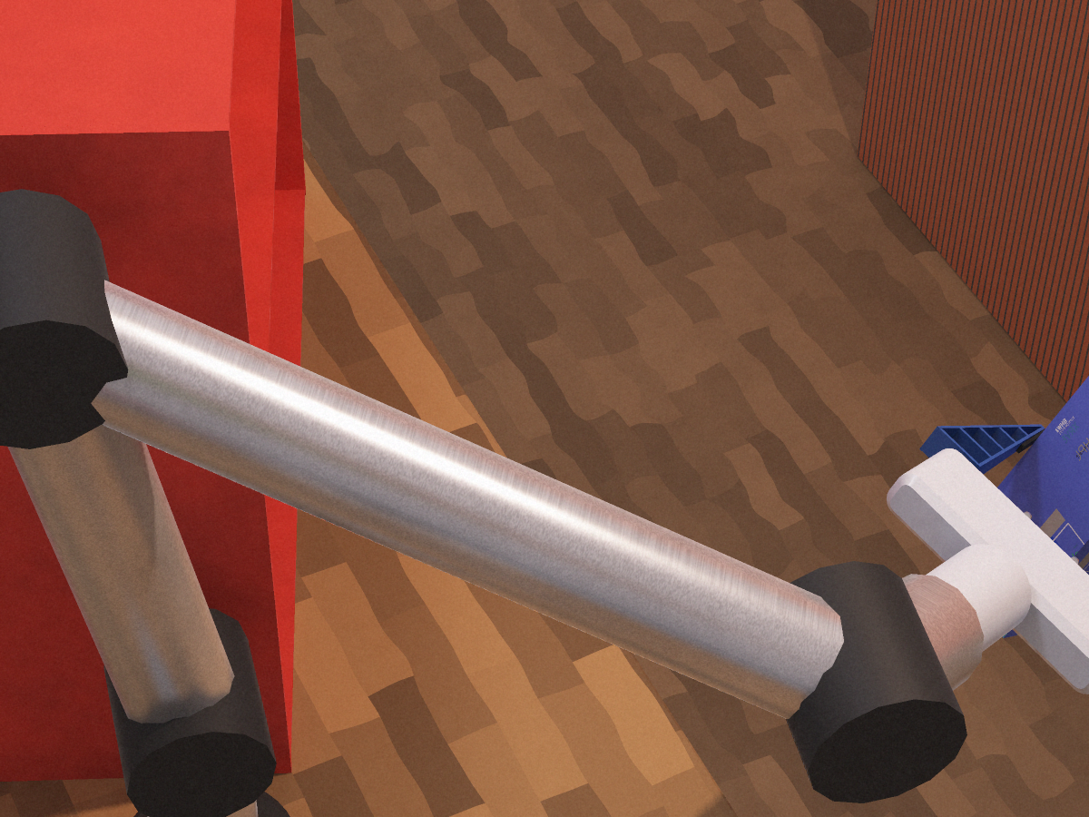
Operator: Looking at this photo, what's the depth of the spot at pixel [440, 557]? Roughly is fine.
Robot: Approx. 4 feet
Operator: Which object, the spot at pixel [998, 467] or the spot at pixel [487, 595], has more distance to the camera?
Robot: The spot at pixel [998, 467]
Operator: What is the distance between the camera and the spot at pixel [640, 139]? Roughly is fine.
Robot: Approx. 11 feet
